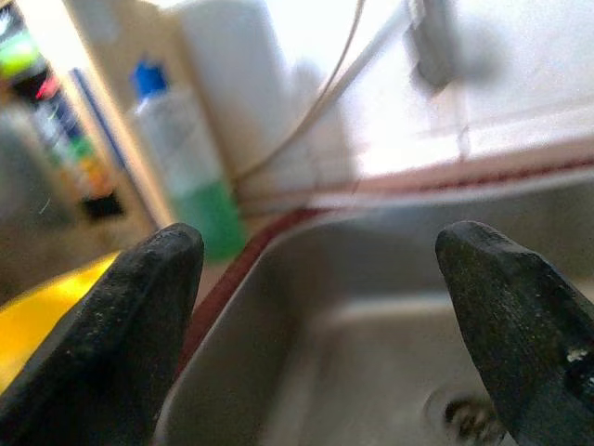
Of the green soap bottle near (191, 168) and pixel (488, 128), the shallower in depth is the green soap bottle near (191, 168).
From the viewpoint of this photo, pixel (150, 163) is 36 cm away.
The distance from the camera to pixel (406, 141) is 46 cm.
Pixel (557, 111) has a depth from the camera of 40 cm.
